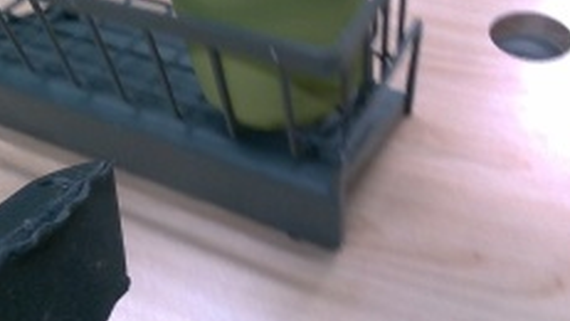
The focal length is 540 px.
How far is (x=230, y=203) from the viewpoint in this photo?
0.24 meters

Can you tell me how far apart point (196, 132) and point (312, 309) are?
84mm

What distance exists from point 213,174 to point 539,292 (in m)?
0.14

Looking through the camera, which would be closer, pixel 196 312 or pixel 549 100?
pixel 196 312

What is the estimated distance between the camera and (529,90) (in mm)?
269

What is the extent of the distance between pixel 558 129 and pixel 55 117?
0.24m

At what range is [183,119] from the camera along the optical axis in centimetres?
22.5

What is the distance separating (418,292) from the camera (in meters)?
0.21

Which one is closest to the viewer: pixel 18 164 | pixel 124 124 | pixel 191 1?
pixel 191 1

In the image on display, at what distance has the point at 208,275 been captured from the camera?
228mm

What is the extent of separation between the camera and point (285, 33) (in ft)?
0.60

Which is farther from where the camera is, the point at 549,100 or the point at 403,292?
the point at 549,100

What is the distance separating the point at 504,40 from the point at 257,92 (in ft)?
0.59

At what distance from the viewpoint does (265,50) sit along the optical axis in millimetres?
168

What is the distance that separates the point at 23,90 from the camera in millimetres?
255

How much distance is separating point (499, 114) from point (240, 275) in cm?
14.9

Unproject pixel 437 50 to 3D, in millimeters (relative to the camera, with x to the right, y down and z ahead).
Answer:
(88, -63, 299)

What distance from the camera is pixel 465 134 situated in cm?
25.6

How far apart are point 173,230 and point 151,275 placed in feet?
0.07

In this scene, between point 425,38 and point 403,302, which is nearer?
point 403,302

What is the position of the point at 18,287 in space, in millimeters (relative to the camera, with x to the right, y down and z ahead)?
(-30, 15, 65)

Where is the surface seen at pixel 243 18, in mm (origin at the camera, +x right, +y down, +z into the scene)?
(-14, -48, 181)

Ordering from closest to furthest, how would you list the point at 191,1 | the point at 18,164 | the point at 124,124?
the point at 191,1 → the point at 124,124 → the point at 18,164
